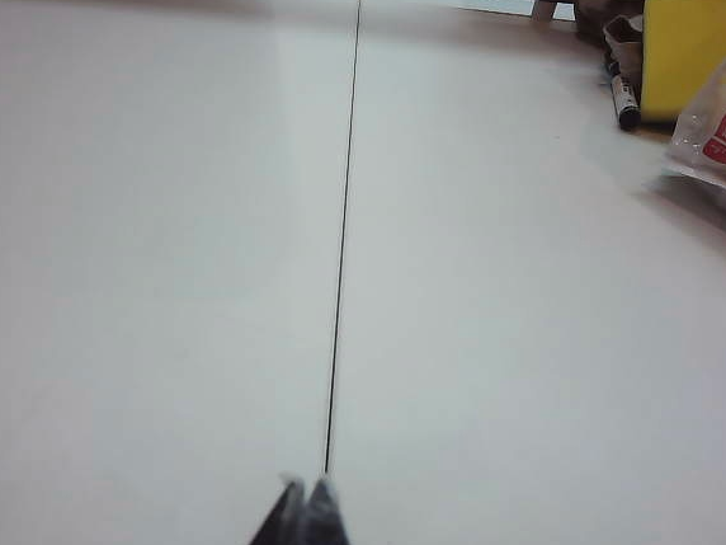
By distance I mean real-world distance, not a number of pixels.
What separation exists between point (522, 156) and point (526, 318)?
0.161m

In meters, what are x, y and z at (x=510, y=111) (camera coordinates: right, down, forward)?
(0.117, -0.127, 0.455)

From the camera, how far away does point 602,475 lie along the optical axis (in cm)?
22.2

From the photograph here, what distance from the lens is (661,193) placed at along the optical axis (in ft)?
1.262

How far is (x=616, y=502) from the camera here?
21.5 cm

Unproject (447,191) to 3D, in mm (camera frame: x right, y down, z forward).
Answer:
(53, -51, 360)

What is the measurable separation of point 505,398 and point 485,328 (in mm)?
39

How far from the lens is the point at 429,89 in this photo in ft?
1.541

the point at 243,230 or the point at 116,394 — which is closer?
the point at 116,394

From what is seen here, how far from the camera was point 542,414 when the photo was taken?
0.789ft

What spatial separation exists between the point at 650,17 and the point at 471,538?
42.9 centimetres

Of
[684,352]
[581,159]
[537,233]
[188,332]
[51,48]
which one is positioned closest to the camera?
[188,332]

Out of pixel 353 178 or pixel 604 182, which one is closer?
pixel 353 178

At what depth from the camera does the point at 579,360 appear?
265mm

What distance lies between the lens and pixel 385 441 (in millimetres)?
223

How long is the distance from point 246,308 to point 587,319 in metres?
0.165

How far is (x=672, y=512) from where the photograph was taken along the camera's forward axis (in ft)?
0.702

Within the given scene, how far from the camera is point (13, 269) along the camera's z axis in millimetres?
271

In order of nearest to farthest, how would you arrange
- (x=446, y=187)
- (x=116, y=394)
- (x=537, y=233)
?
(x=116, y=394), (x=537, y=233), (x=446, y=187)

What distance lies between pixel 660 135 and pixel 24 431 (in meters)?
0.458

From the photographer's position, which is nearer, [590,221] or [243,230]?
[243,230]

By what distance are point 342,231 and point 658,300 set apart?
170 millimetres

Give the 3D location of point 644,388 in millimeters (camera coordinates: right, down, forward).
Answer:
(124, 51, 257)
